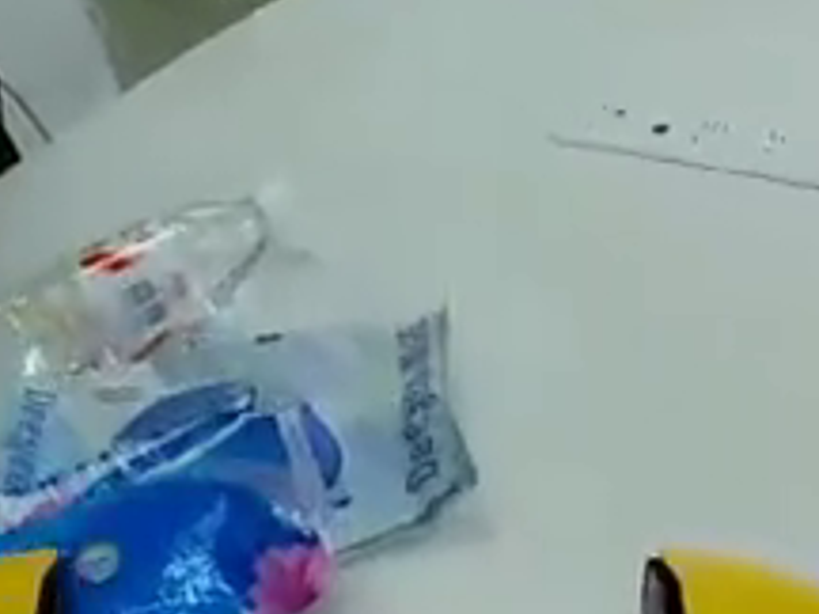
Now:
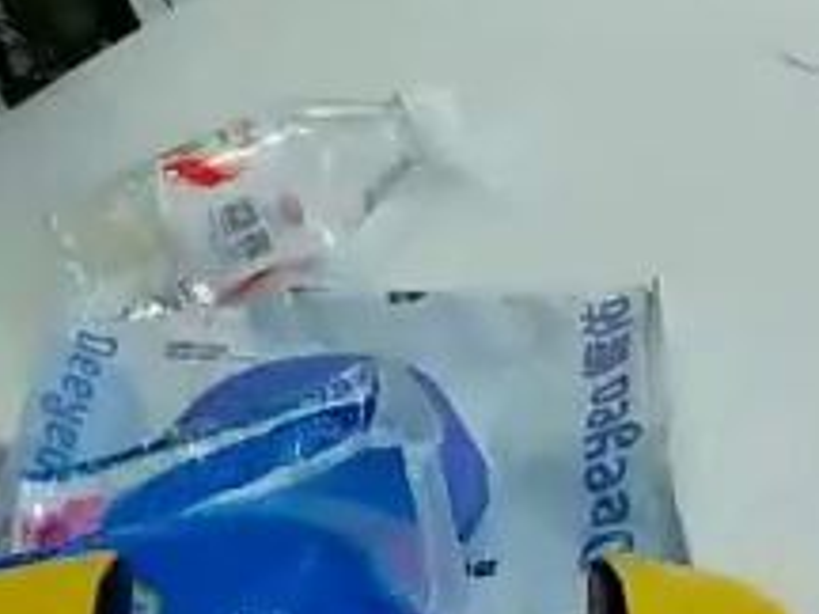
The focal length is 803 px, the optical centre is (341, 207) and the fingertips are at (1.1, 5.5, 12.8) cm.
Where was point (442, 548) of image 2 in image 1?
[310, 481]
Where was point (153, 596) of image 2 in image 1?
[112, 549]
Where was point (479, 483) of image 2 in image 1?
[334, 450]
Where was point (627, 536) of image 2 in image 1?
[434, 467]
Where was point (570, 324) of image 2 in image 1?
[388, 343]
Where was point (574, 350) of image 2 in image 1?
[392, 359]
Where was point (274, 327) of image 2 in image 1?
[175, 371]
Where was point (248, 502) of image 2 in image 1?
[173, 471]
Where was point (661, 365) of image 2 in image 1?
[450, 360]
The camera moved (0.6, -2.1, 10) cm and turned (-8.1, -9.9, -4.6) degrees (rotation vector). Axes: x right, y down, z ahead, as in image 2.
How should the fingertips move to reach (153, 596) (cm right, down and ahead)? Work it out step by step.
Match in image 1: (112, 549)
Lens distortion: large, but it mostly cancels out here
With the camera's turn undone = (112, 549) rotated by (8.1, 9.9, 4.6) degrees = (243, 400)
Parallax in y = 400 - 596 = -196 px
Pixels from centre = 400 - 207 = 193 px
Depth = (focal length * move down - pixels from centre * move ahead) / parallax = (803 * (-2.1) - 193 * 10) / (-196) = (-1686.3 - 1930) / (-196) = -3616.3 / (-196) = 18.5 cm
Right of the camera ≈ -4.8 cm
Down from the camera ≈ 10.1 cm
Offset = (right, down, depth) - fingertips = (-4.8, 10.1, 18.5) - (1.1, 5.5, 12.8) = (-5.9, 4.6, 5.7) cm
Between the fingers? no
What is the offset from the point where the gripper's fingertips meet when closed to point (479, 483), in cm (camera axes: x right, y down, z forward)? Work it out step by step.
Match in image 1: (334, 450)
Lens distortion: small
With the camera's turn undone = (334, 450) rotated by (8.1, 9.9, 4.6) degrees = (457, 337)
Parallax in y = 337 - 483 = -146 px
Pixels from centre = 337 - 207 = 130 px
Depth = (focal length * move down - pixels from centre * move ahead) / parallax = (803 * (-2.1) - 130 * 10) / (-146) = (-1686.3 - 1300) / (-146) = -2986.3 / (-146) = 20.5 cm
Right of the camera ≈ 3.7 cm
Down from the camera ≈ 7.5 cm
Offset = (right, down, depth) - fingertips = (3.7, 7.5, 20.5) - (1.1, 5.5, 12.8) = (2.6, 2.0, 7.7) cm
Between the fingers? no
